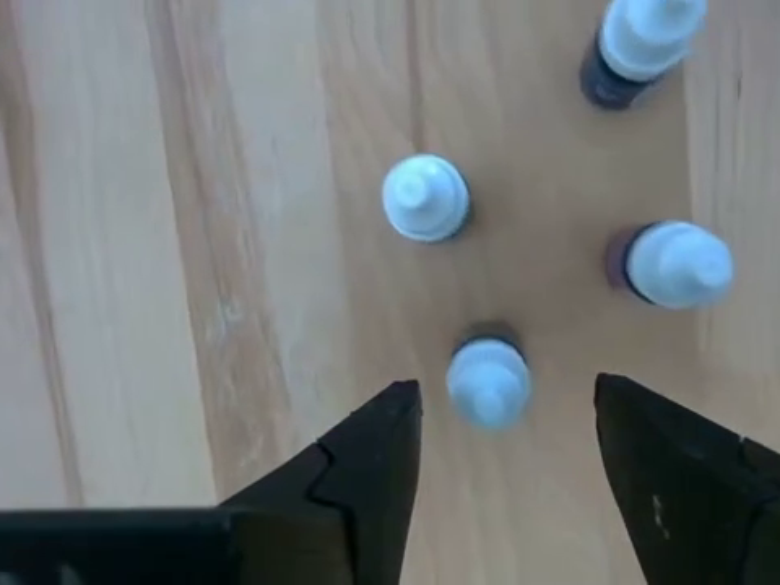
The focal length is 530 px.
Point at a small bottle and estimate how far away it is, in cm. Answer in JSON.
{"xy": [670, 260], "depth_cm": 10.1}
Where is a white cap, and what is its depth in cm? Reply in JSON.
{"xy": [649, 30], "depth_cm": 9.4}
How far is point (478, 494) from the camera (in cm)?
14.7
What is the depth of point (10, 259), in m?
0.148
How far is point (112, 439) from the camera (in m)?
0.152
